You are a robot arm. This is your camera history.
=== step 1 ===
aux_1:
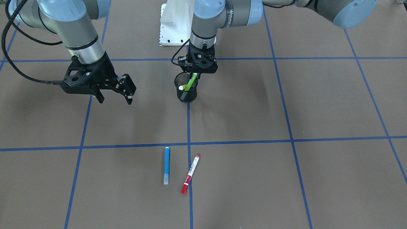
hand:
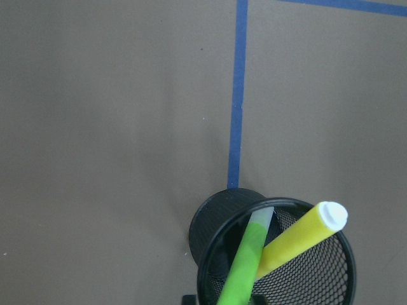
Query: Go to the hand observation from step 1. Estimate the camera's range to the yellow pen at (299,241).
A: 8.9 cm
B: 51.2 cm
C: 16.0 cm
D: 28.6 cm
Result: C
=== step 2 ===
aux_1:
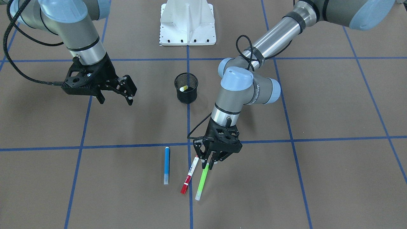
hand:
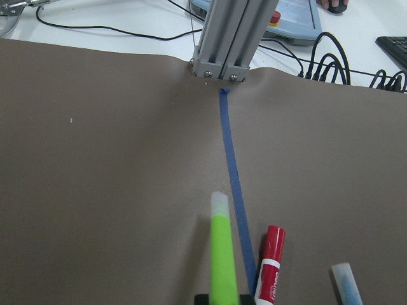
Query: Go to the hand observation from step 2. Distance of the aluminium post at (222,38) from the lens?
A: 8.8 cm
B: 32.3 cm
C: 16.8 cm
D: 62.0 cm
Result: B
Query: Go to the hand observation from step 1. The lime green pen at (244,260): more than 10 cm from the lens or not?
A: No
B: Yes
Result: B
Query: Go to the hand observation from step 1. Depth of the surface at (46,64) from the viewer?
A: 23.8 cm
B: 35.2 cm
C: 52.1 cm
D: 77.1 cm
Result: A
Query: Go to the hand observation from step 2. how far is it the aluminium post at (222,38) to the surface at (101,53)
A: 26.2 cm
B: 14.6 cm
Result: B
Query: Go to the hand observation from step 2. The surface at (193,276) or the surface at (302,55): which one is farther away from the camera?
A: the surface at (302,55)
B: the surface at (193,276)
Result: A
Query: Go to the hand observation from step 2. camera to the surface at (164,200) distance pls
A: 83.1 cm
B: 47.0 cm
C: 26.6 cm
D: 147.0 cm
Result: C
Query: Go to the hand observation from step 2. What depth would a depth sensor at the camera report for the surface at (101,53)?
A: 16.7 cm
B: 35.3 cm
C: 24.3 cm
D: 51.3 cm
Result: B
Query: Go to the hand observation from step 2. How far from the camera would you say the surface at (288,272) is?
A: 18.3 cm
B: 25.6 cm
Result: B
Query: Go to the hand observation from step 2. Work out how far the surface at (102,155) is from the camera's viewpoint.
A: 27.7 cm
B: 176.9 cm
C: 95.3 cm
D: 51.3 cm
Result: A
